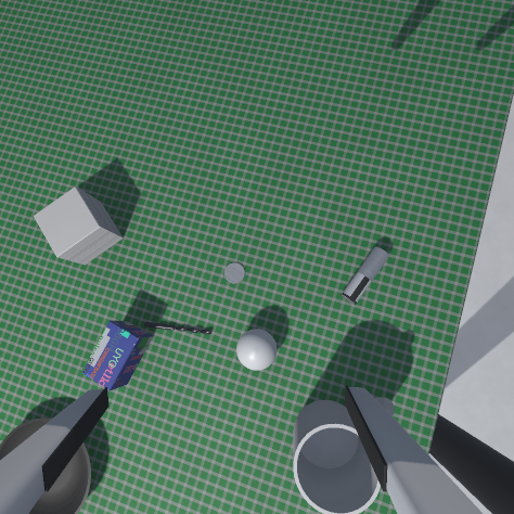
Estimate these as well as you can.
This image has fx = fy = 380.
> What offset, measured in the gripper's frame, separates the fingertips from the cube at (77, 227)? Report lengths in centimeters. Leave out the unit. Count right and down and forward as positive.
-18.4, -3.2, 29.8
> What offset, measured in the gripper's frame, separates the fingertips from the surface at (343, 158)? Report lengths in centimeters. Leave out the unit. Positive means right and down and forward.
11.2, -10.9, 35.2
> What offset, measured in the gripper's frame, separates the fingertips from the mug? Report lengths in centimeters. Leave out the unit. Use signs: + is right and down and forward.
9.1, 20.5, 24.7
